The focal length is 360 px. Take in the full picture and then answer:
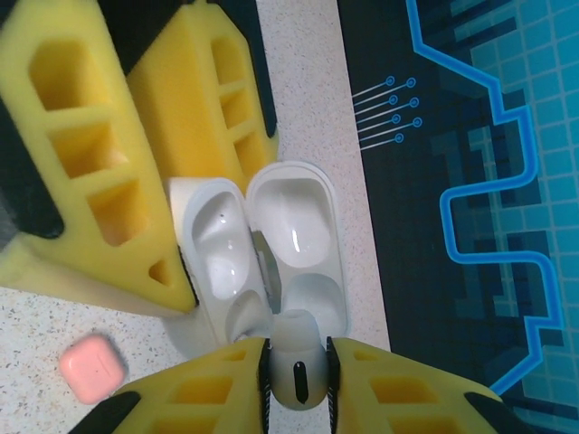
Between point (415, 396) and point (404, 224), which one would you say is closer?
point (415, 396)

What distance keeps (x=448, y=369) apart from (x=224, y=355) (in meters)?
0.683

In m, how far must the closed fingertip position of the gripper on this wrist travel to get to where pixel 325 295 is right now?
0.017

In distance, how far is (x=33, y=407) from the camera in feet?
1.020

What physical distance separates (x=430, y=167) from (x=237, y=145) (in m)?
0.603

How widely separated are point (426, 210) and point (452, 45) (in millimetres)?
281

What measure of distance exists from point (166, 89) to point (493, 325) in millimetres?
650

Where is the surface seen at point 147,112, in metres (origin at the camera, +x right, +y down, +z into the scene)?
(-0.037, -0.028, 0.091)

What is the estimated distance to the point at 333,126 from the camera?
26.29 inches

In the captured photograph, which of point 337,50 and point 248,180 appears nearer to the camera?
point 248,180

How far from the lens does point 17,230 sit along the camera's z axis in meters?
0.051

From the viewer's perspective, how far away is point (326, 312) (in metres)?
0.099

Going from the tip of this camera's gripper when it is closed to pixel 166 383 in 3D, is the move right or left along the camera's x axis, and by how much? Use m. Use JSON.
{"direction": "left", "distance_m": 0.025}

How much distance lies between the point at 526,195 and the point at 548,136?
90 millimetres

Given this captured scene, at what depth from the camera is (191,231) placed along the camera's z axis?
0.246 feet

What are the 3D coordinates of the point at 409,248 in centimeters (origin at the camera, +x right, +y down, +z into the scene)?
(22.5, 5.2, 67.2)

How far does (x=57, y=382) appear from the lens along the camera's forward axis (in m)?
0.324

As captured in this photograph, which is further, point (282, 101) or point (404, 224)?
point (404, 224)

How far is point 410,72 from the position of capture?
25.19 inches

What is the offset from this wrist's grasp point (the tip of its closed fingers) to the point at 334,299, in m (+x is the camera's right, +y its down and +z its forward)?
(0.010, -0.013, 0.003)

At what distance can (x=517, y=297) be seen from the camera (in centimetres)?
55.5

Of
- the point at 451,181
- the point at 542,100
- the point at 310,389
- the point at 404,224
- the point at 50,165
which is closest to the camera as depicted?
the point at 50,165

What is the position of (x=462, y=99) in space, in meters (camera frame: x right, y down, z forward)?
(0.285, -0.202, 0.583)

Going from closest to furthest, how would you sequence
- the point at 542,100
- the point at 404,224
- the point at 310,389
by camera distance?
the point at 310,389
the point at 542,100
the point at 404,224

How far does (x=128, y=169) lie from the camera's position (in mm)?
64

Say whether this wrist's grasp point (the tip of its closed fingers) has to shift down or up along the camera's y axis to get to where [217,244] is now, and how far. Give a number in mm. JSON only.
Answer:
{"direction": "up", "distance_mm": 29}
